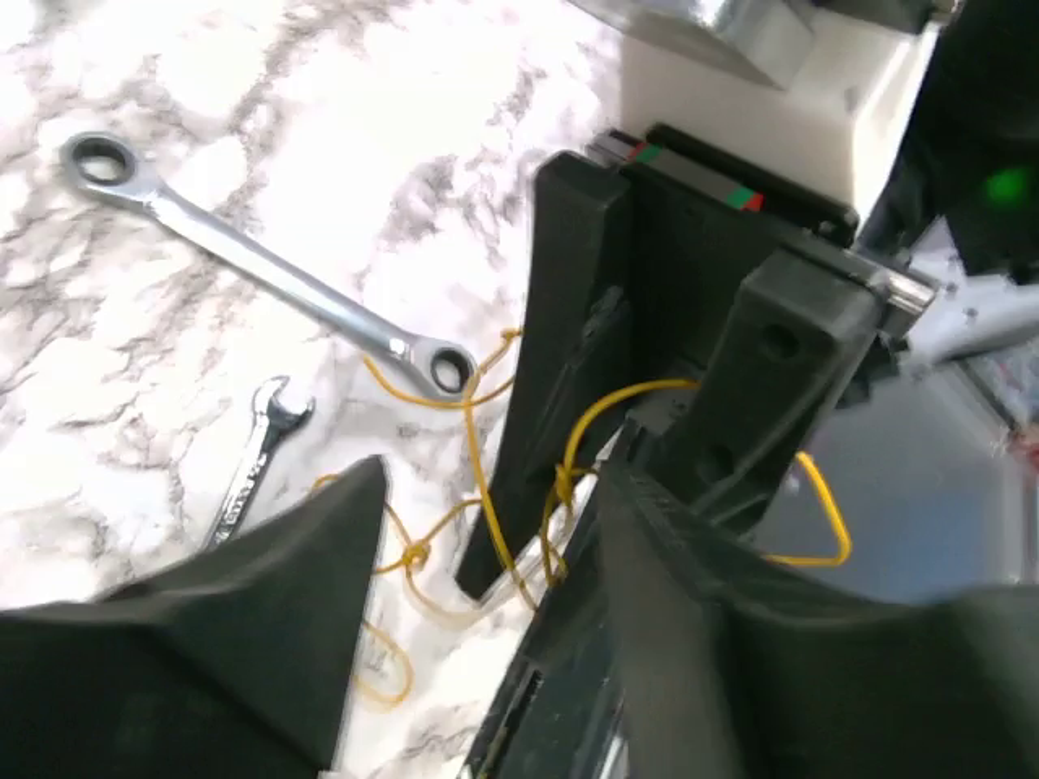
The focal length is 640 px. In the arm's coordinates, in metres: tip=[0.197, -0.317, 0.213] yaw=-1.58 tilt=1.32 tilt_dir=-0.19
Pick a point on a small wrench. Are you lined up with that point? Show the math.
Small wrench: pixel (439, 365)
Going straight down, the gripper lands at: (280, 568)
Offset right in the image ≈ 0.073 m
Offset up in the image ≈ 0.121 m
Image right, in the arm's axes = (cos(yaw), sin(yaw)) = (cos(-1.58), sin(-1.58)) = (-0.009, -1.000)
Image up, in the arm's axes = (-sin(yaw), cos(yaw)) = (1.000, -0.009)
Move = offset right × image right + offset up × image up = 0.073 × (-0.009, -1.000) + 0.121 × (1.000, -0.009) = (0.120, -0.074) m
Target = tip + move = (0.197, -0.317) + (0.120, -0.074) = (0.317, -0.391) m
Distance to move = √(0.120² + (-0.074)²) = 0.141 m
Lined up (within 0.02 m)? 0.141 ≥ 0.02, so no
